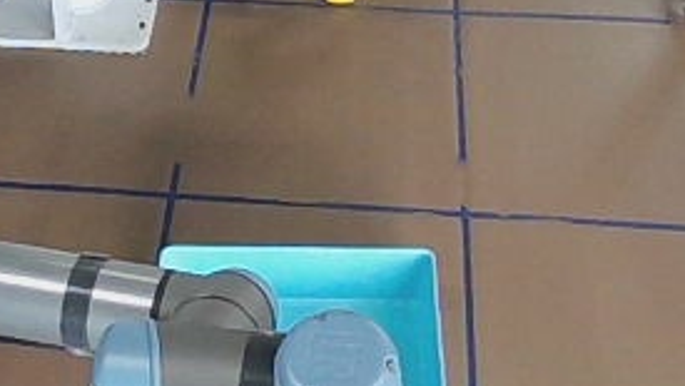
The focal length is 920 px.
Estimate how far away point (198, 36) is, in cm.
143.6
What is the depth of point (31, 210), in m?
1.242
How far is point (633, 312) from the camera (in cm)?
115.2
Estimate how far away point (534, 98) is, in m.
1.359
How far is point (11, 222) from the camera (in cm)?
123.1
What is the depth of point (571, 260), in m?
1.197
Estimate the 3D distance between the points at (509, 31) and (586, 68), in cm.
13.5
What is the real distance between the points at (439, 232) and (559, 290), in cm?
16.9
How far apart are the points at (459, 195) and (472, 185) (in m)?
0.023
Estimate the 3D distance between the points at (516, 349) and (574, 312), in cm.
9.6
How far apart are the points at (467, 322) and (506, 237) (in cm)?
14.5
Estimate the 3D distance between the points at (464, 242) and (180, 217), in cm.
37.9
